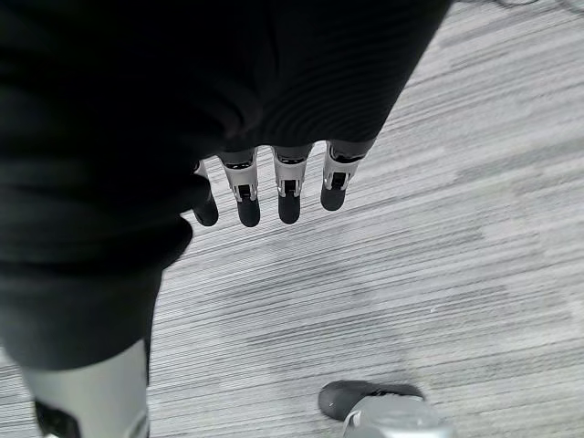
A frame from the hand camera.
the point at x=380, y=224 depth value - 56.2 centimeters
camera depth of the point at x=325, y=274 - 57.1 centimeters
Euclidean the point at x=269, y=285–the point at x=325, y=274 - 11.9 centimeters
sensor-to-point at x=269, y=285 distance - 59.9 centimeters
direct distance the point at x=232, y=395–the point at x=380, y=224 - 45.5 centimeters
